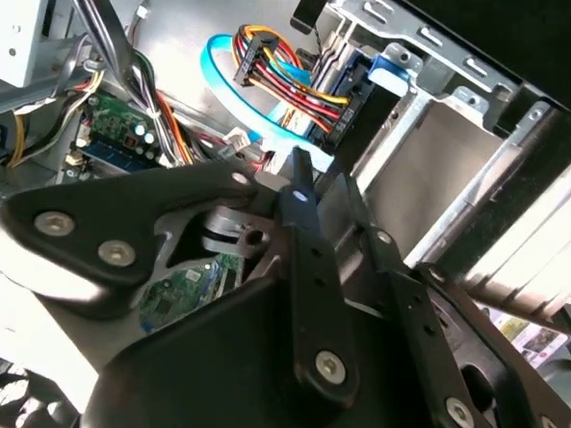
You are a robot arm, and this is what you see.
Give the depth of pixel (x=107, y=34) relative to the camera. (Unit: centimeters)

18.7

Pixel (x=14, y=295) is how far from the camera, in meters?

0.070

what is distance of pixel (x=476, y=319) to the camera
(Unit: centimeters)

10.6

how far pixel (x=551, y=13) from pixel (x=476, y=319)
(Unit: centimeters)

11.1

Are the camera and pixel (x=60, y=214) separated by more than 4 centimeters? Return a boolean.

true

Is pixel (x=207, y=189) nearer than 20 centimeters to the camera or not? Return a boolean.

true

